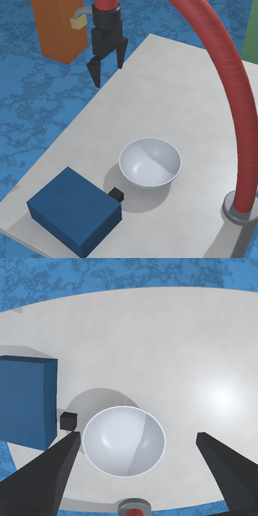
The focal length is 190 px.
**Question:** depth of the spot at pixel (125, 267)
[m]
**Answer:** 0.854

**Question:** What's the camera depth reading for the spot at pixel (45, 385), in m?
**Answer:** 0.320

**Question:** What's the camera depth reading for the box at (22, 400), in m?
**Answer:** 0.314

